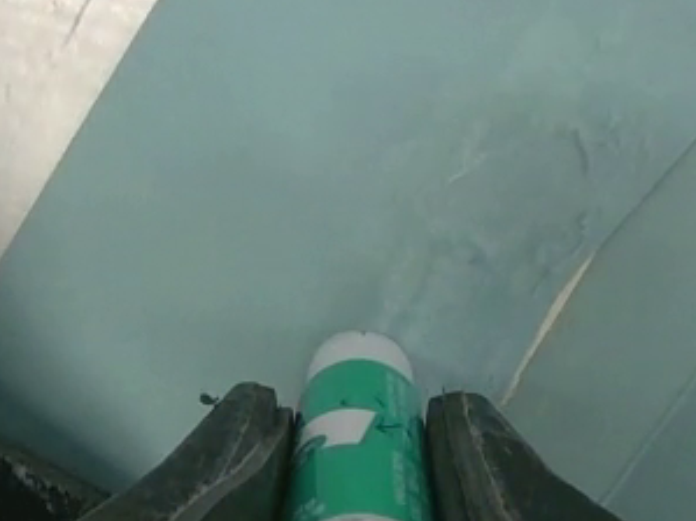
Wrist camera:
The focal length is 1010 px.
Query: Not the pixel distance, the real one: how far is the white-and-green cylindrical stick at (350, 508) from the spot at (510, 482)?
Result: The white-and-green cylindrical stick at (350, 508) and the spot at (510, 482) are 0.7 inches apart.
Query: Let me know the depth of the white-and-green cylindrical stick at (350, 508).
Result: In camera coordinates, the white-and-green cylindrical stick at (350, 508) has a depth of 4.3 inches.
Query: Does the spot at (510, 482) lie farther from the camera than the spot at (264, 350)? (yes/no)
Result: No.
Query: i need the depth for the spot at (422, 287)
Result: Looking through the camera, the spot at (422, 287) is about 6.8 inches away.
Query: Say the depth of the spot at (413, 201).
Result: From the lens, the spot at (413, 201) is about 6.7 inches away.
